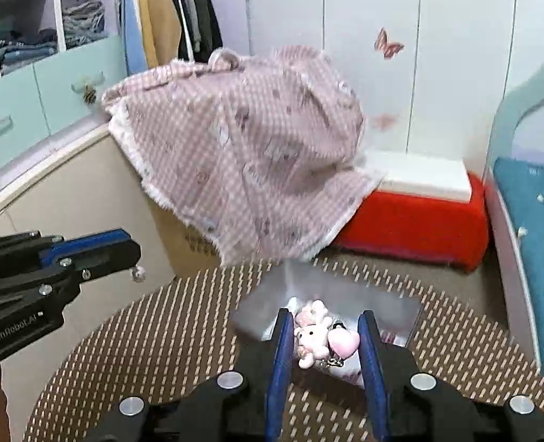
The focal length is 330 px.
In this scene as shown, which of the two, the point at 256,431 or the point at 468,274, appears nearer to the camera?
the point at 256,431

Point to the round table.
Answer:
[112, 360]

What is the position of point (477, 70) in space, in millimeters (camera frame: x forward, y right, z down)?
(1056, 814, -644)

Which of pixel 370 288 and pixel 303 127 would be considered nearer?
pixel 370 288

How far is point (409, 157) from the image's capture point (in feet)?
4.422

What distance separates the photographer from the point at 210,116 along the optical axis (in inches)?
31.28

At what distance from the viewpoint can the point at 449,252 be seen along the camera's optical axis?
1196mm

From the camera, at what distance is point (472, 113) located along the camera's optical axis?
3.824 feet

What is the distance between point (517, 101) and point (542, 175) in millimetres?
336

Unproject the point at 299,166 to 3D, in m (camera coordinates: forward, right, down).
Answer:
(1.068, 0.089, -0.181)

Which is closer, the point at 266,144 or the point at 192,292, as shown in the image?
the point at 192,292

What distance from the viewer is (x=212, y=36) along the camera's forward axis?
125.5 cm

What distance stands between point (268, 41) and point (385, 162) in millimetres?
768

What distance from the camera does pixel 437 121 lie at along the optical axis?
1260mm

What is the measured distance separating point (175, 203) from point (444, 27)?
1214 millimetres

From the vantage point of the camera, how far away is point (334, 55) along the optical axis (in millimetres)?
1284

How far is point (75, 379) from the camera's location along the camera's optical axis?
11.72 inches

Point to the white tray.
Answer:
(272, 302)
